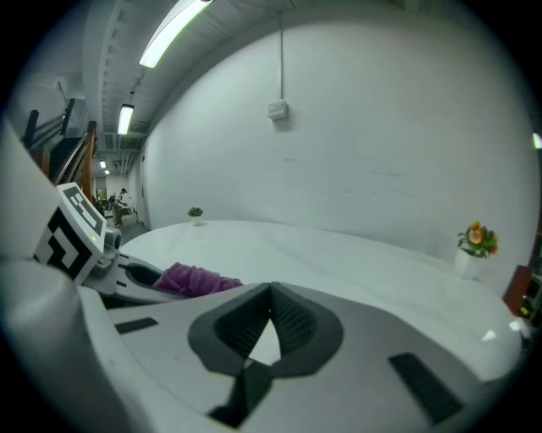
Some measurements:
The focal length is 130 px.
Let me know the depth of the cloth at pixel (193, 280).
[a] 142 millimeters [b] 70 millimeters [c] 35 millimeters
[a]
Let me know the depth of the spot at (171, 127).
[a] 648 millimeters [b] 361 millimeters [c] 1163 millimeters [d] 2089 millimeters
[c]
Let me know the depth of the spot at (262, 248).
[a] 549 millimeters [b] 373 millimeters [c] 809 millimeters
[b]
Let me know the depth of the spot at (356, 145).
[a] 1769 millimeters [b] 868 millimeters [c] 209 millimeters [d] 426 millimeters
[d]
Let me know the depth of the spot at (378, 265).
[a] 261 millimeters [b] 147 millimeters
[a]
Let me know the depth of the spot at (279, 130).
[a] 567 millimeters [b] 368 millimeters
[a]
